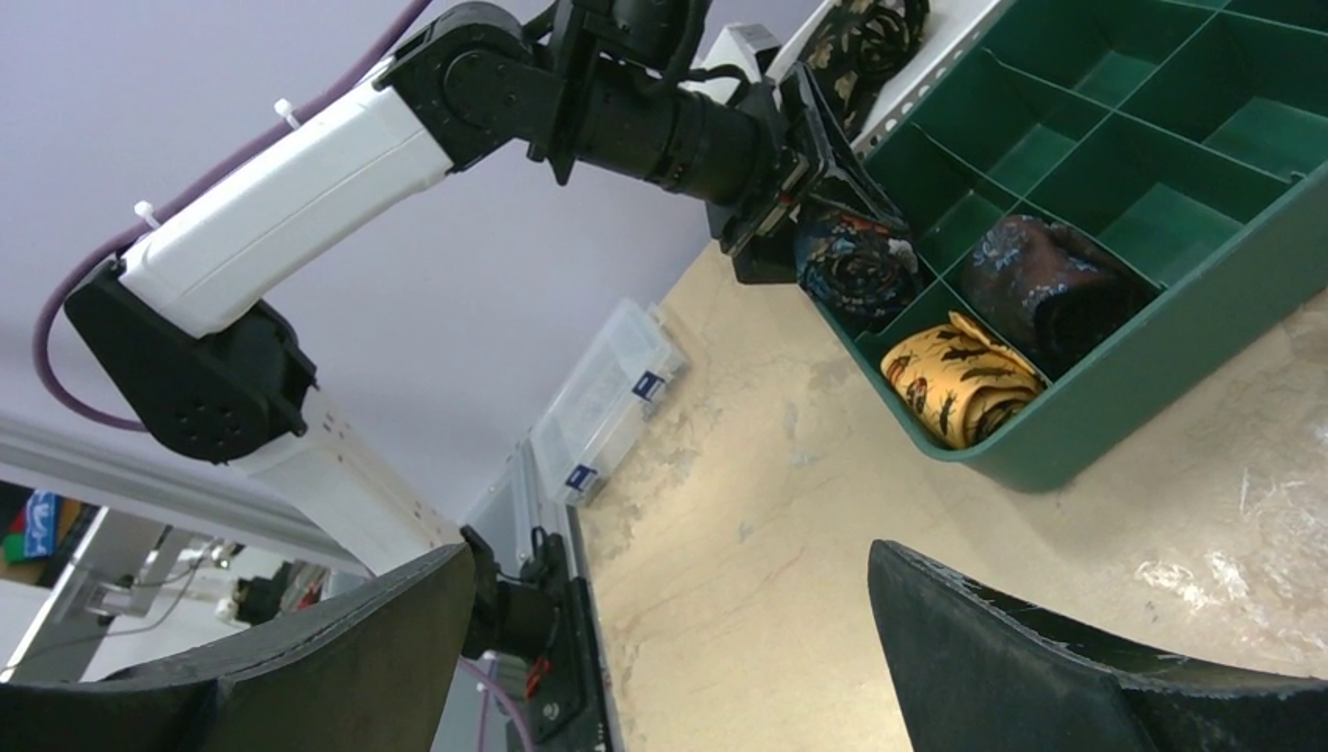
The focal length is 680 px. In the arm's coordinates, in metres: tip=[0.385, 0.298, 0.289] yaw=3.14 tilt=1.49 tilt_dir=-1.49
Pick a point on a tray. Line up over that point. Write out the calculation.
Tray: pixel (1128, 409)
Where the gripper would land: (1129, 751)
Gap right in the image ~ 0.068 m
Gap up in the image ~ 0.130 m
Image right, in the arm's axes = (cos(yaw), sin(yaw)) = (cos(3.14), sin(3.14)) = (-1.000, 0.002)
Image up, in the arm's axes = (-sin(yaw), cos(yaw)) = (-0.002, -1.000)
Move = gap right * image right + gap up * image up = 0.068 * (-1.000, 0.002) + 0.130 * (-0.002, -1.000) = (-0.068, -0.130) m
Goal = tip + move = (0.385, 0.298) + (-0.068, -0.130) = (0.317, 0.168) m
Distance to move = sqrt((-0.068)**2 + (-0.130)**2) = 0.147 m
Lined up already (within 0.02 m)? 0.147 >= 0.02, so no
